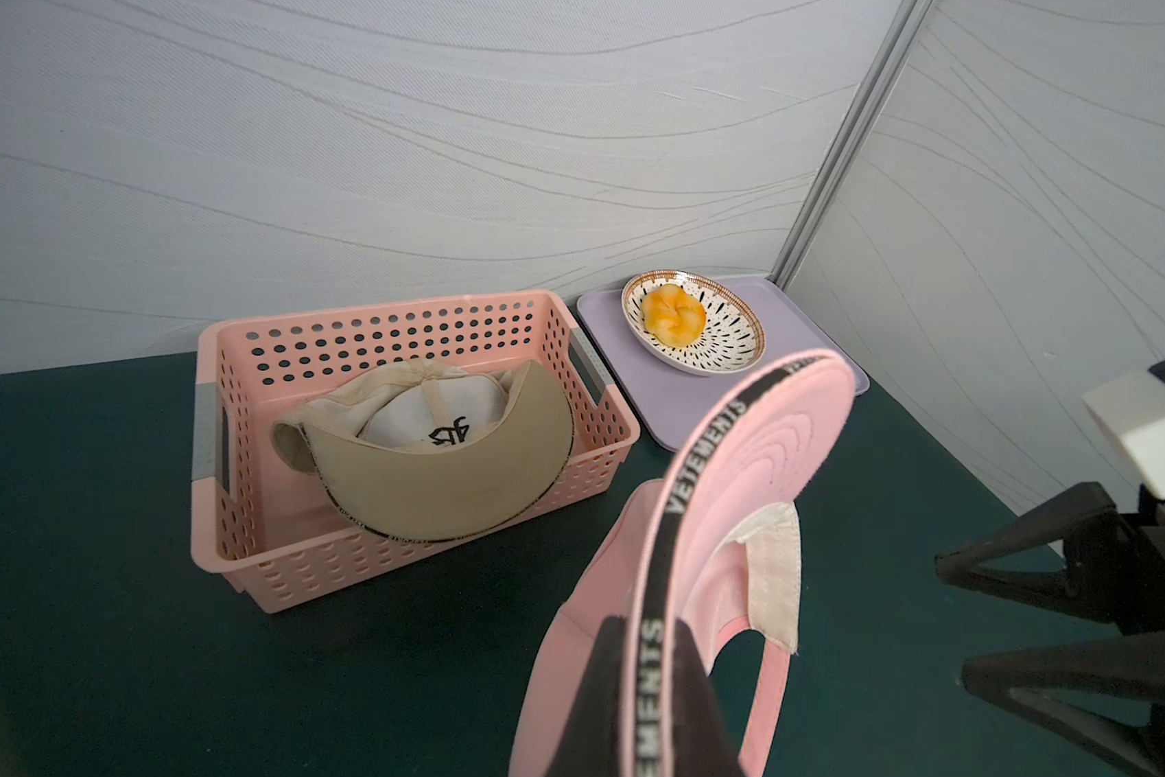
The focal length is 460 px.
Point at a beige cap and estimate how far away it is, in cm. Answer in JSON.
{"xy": [490, 427], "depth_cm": 38.1}
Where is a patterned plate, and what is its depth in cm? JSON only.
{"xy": [728, 347], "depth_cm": 63.9}
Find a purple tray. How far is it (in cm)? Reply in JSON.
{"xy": [669, 395], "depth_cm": 55.7}
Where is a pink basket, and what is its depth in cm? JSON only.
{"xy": [312, 559], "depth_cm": 28.6}
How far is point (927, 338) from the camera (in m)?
0.692
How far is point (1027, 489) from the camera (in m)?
0.618
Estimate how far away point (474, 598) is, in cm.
35.4
